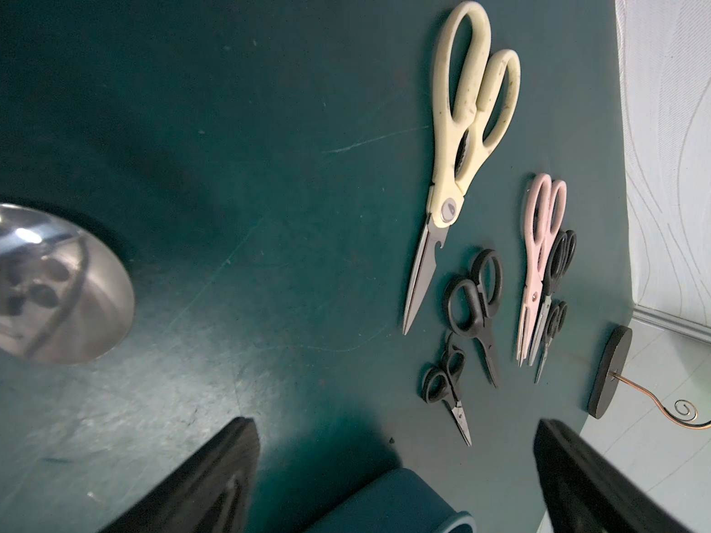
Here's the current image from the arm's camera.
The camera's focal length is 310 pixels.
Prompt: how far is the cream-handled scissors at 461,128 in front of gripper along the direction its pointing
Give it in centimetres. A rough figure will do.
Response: Around 14 cm forward.

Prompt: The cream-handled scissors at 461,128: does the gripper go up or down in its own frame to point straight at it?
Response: Go up.

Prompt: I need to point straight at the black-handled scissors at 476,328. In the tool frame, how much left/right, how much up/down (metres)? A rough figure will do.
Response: Move the gripper 0.07 m to the right and 0.08 m down.

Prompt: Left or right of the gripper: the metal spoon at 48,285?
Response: My answer: left.

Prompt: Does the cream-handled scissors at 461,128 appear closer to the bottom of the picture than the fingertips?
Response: No.

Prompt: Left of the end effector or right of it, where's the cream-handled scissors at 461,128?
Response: Right, as far as I can tell.

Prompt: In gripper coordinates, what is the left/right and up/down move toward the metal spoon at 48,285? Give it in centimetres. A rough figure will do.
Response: The in-plane displacement from the gripper axis to the metal spoon at 48,285 amounts to 10 cm to the left and 4 cm up.

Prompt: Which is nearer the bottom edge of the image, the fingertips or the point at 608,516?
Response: The point at 608,516 is nearer the bottom of the image than the fingertips.

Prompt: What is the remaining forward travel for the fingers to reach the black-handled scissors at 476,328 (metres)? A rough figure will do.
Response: Estimated 0.15 m.

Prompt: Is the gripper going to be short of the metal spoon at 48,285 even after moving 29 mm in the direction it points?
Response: No.

